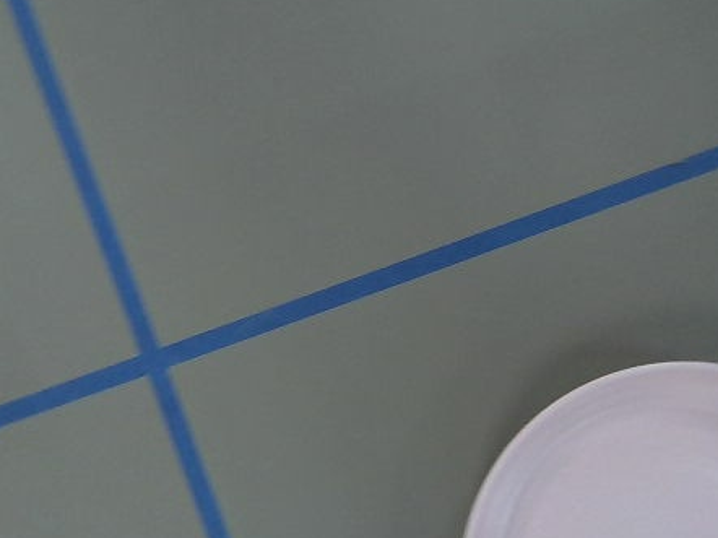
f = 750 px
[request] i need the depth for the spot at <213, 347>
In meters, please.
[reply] 0.360 meters
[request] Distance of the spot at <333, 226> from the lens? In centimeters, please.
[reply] 36.3 centimeters
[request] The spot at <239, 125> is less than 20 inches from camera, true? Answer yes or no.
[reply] Yes
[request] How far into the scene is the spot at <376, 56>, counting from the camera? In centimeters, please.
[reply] 36.7 centimeters
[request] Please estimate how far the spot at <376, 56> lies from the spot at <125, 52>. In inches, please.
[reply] 4.8 inches
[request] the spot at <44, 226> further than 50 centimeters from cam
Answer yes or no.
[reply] No
